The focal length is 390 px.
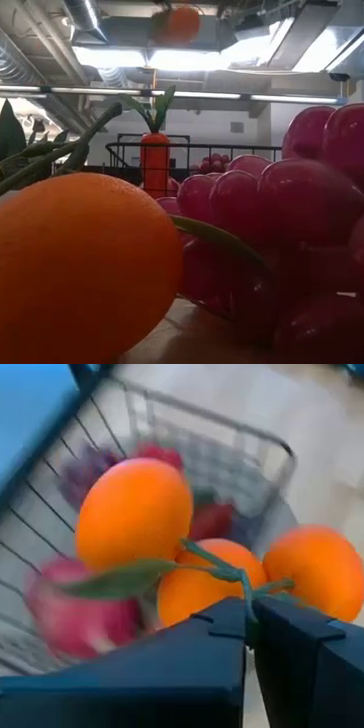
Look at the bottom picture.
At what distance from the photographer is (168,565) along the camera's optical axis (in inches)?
5.71

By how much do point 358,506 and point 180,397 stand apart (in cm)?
29.2

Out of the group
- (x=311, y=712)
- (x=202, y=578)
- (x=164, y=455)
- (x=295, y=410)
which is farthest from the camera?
(x=295, y=410)

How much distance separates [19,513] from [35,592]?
176mm

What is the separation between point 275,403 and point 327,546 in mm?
452

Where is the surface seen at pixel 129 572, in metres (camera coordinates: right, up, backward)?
(-0.019, -0.010, -0.144)

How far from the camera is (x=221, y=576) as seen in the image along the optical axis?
137 millimetres

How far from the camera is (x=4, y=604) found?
449mm

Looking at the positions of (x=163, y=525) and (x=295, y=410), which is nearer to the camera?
(x=163, y=525)

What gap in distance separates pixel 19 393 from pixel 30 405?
0.300 feet

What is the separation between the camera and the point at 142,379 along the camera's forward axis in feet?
1.892

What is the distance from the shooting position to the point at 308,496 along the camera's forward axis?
0.481 metres

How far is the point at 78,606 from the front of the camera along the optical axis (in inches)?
13.58

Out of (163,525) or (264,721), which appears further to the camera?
(264,721)

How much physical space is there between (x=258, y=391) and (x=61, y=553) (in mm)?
356

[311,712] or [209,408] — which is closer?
[311,712]

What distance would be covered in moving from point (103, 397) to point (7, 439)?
1.135 metres

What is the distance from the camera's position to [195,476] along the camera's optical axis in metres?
0.502

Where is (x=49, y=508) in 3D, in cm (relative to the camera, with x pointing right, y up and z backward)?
(-16.2, 4.6, -49.1)

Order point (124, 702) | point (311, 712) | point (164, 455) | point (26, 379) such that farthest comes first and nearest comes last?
point (26, 379)
point (164, 455)
point (311, 712)
point (124, 702)

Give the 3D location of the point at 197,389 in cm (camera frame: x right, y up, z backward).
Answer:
(2.3, 22.8, -56.3)

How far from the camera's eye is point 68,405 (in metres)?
0.536

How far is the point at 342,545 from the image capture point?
149mm
